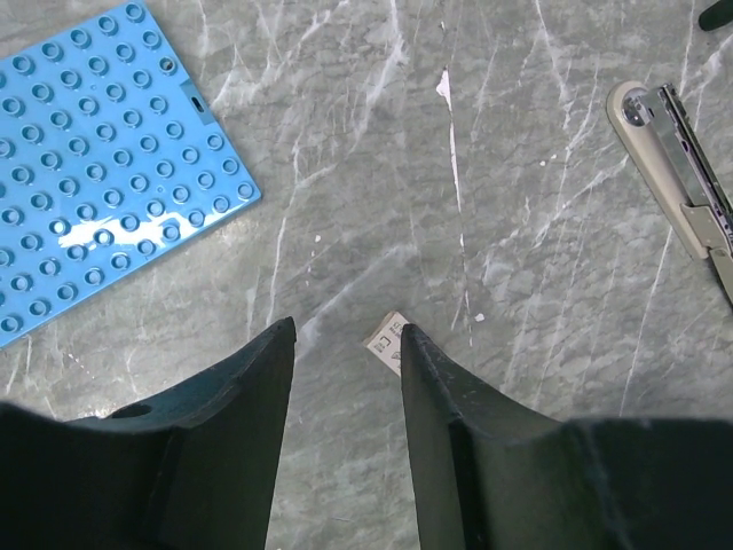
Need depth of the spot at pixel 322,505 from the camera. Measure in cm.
About 30.3 cm.

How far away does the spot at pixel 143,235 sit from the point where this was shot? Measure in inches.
It's about 9.9 in away.

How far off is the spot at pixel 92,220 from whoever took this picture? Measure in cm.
Its depth is about 24.6 cm.

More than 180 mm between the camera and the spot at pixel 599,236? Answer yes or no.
yes

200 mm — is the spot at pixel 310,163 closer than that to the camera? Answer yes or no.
no

